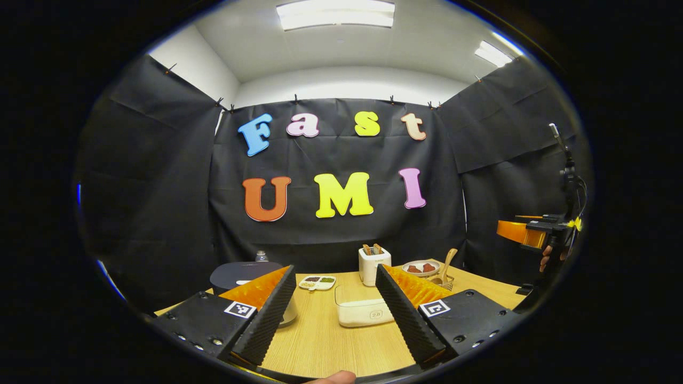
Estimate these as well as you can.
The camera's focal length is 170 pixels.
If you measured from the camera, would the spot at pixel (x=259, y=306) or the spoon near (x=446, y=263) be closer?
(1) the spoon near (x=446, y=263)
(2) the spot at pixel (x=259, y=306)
2
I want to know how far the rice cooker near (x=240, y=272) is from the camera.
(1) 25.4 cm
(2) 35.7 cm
2
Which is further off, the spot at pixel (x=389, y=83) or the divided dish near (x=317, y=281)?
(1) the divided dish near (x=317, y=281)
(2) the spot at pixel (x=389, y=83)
2
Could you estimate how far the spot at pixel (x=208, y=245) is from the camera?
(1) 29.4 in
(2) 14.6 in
1
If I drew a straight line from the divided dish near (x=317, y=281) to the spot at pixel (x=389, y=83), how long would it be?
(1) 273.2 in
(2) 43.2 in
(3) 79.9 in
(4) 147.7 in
3
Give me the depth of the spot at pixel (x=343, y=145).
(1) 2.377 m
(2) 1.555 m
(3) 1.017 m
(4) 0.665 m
3
